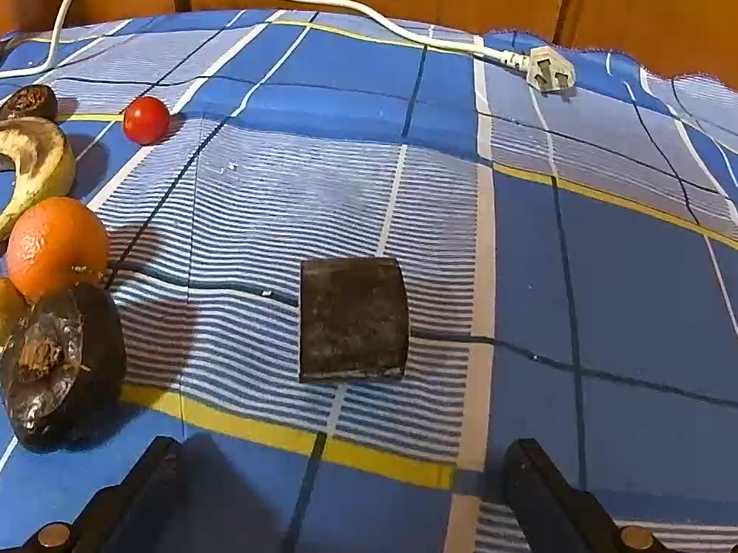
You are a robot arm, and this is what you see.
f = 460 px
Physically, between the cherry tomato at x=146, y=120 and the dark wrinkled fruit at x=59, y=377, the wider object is the dark wrinkled fruit.
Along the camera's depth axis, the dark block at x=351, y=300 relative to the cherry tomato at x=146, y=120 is closer.
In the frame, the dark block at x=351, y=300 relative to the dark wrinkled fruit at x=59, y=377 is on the right.
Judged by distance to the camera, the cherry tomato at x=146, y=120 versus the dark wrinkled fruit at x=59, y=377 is farther.
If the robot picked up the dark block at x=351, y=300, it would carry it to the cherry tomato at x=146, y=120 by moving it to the left in the frame.
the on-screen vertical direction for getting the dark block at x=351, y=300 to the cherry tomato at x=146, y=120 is up
